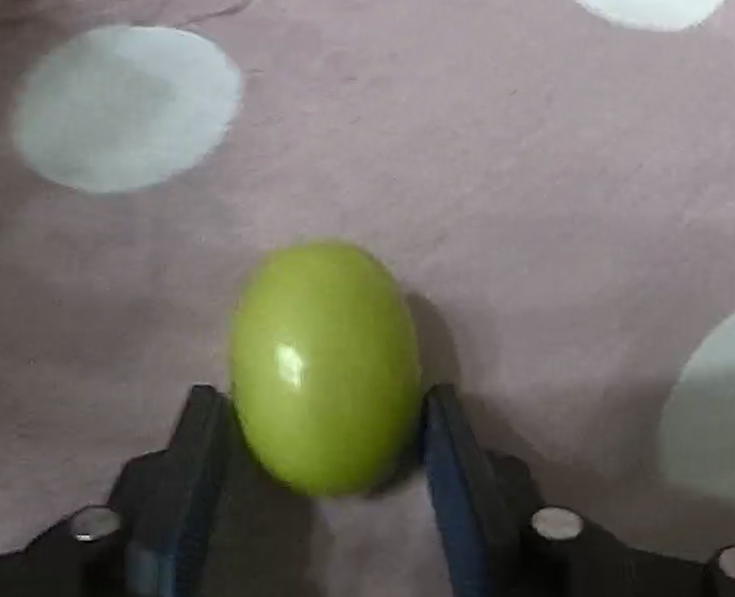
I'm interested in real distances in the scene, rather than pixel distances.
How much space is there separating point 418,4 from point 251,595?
18.0cm

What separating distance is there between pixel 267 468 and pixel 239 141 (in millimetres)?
92

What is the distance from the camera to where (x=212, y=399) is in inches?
4.29

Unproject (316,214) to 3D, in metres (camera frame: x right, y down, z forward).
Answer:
(-0.012, -0.020, 0.152)

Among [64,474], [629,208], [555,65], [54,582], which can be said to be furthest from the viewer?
[555,65]

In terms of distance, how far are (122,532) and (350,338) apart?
0.05 metres

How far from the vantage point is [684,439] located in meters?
0.12

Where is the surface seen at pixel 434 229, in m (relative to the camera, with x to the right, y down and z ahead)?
(0.016, -0.016, 0.150)

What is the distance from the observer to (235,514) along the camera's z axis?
113mm

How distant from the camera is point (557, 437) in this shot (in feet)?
0.40

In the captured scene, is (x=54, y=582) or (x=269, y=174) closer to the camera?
(x=54, y=582)

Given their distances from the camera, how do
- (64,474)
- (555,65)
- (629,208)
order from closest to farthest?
(64,474) < (629,208) < (555,65)

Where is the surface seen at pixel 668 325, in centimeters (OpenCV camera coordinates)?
(6.9, 0.7, 13.4)

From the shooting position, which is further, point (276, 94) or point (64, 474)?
point (276, 94)

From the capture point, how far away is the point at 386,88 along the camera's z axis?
0.569 feet

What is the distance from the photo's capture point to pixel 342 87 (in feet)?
0.57

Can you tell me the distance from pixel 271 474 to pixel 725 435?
0.09 meters

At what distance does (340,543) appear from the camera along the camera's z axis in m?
0.11

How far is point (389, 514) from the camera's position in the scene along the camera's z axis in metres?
0.12

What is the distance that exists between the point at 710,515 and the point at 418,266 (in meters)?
0.09

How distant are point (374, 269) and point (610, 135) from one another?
9.4cm

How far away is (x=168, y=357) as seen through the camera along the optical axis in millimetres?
131

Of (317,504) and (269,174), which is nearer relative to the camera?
(317,504)
